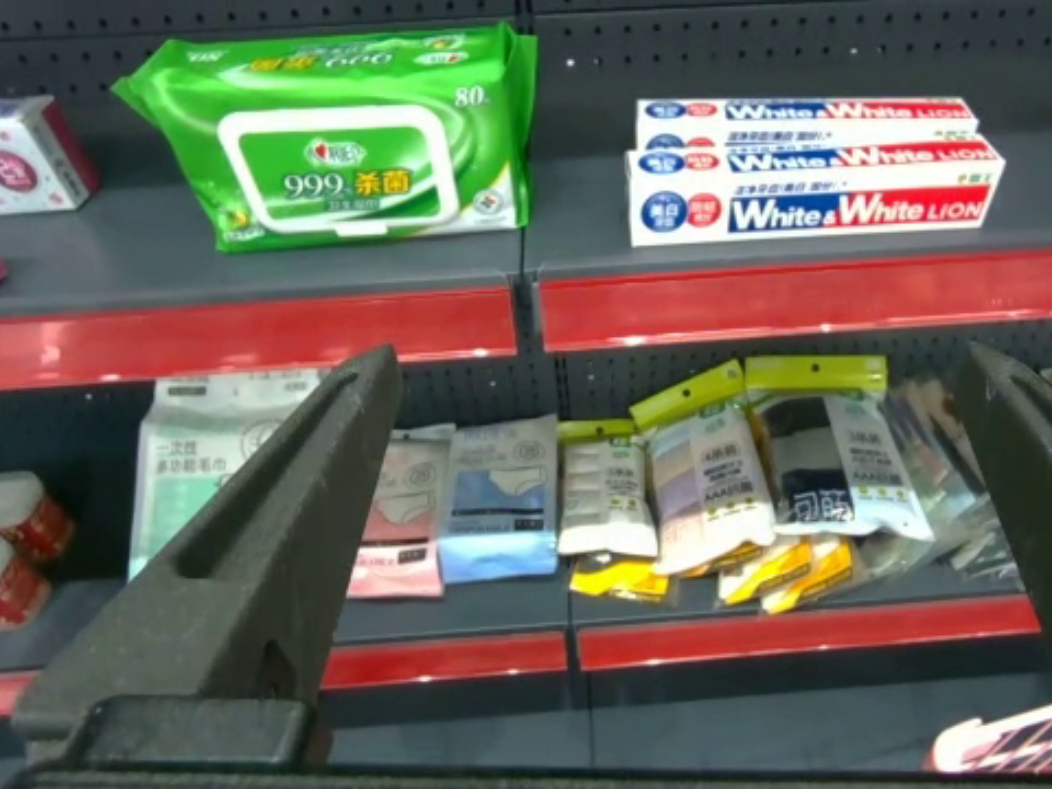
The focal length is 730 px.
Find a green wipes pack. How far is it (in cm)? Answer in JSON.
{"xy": [349, 134], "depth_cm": 36.5}
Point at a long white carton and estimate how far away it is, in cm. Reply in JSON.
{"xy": [724, 193], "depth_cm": 38.5}
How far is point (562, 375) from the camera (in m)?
0.811
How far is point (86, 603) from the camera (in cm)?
74.2
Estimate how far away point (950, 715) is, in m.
0.959
